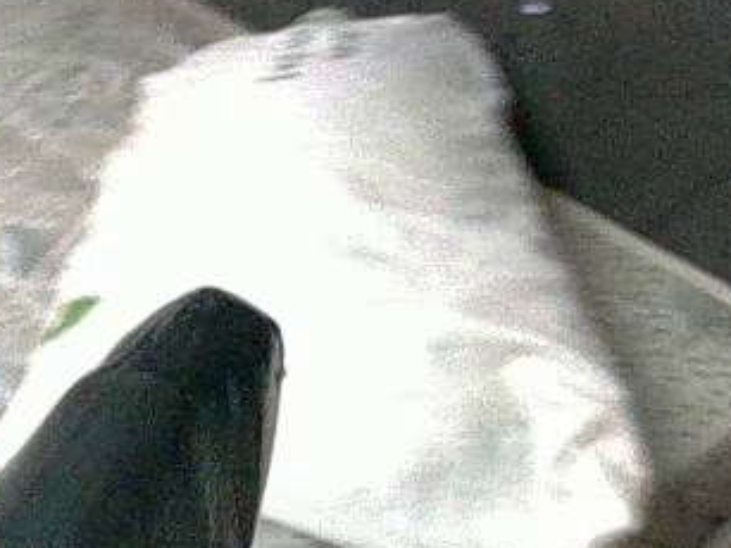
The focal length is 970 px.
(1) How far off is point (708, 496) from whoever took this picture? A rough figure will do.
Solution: 625 millimetres
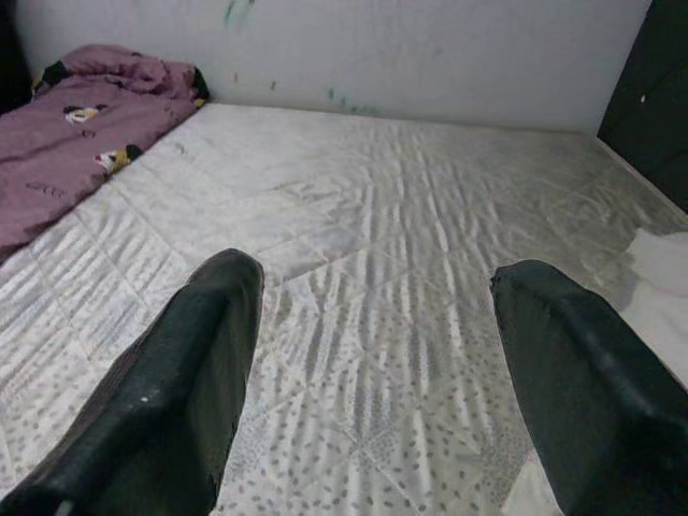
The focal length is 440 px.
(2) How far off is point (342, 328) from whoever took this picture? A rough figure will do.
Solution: 633 millimetres
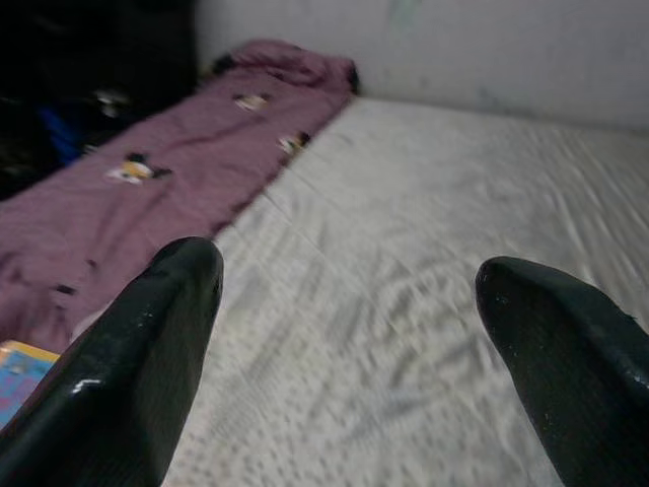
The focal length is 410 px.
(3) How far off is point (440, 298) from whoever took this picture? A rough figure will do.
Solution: 584 millimetres
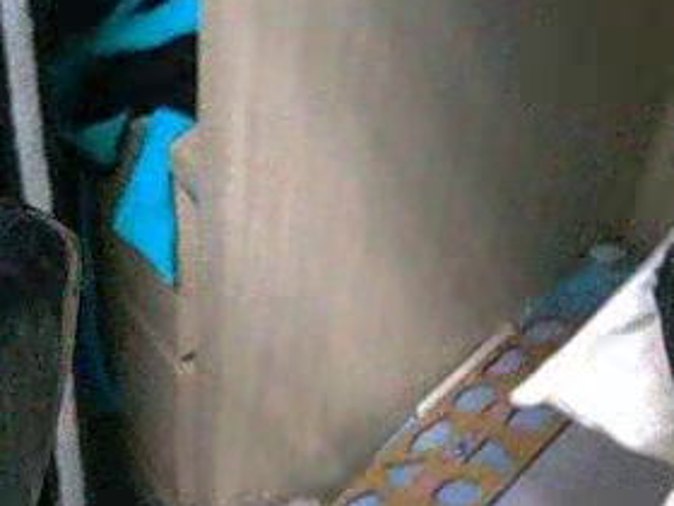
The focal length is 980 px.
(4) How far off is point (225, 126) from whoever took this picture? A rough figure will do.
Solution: 472 millimetres
